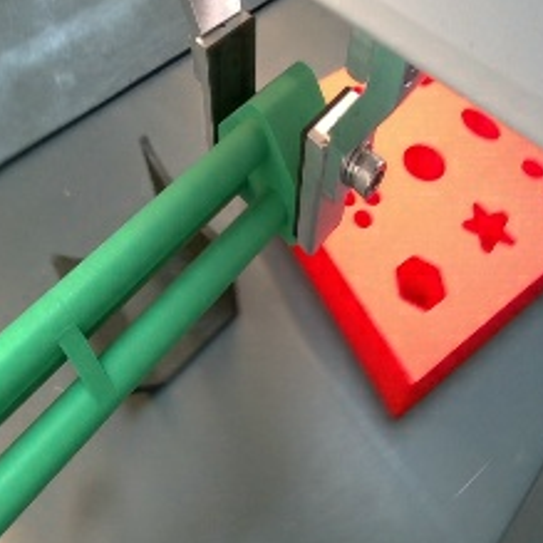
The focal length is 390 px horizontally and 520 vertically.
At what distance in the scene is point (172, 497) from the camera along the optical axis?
0.877 ft

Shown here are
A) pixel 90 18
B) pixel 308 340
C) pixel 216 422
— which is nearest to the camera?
pixel 216 422

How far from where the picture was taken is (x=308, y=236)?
0.136m

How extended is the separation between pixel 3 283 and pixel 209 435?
23.0 cm

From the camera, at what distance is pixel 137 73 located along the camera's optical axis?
473 millimetres

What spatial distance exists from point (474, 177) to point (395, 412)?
0.529 feet

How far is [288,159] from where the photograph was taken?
13.3 centimetres

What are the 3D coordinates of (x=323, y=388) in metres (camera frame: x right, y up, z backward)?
(0.040, -0.067, -0.300)

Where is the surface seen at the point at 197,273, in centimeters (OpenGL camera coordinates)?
(-2.4, -0.1, -12.3)

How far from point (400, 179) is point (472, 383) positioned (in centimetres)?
13.1

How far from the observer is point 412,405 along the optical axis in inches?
11.43

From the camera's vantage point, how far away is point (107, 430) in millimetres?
288

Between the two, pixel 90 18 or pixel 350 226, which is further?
pixel 90 18

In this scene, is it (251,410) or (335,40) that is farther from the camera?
(335,40)

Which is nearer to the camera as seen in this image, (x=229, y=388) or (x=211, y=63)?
(x=211, y=63)

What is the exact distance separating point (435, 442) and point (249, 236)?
8.52 inches

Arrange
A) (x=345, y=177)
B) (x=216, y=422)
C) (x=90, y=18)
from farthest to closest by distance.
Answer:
(x=90, y=18)
(x=216, y=422)
(x=345, y=177)

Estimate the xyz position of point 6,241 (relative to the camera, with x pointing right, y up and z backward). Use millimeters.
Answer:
(-265, 22, -371)

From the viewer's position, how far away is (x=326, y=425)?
287 millimetres

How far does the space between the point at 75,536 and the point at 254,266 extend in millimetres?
203

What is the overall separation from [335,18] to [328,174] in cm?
48.4

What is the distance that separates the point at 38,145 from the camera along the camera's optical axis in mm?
434

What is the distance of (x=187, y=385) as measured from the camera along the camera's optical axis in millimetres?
303
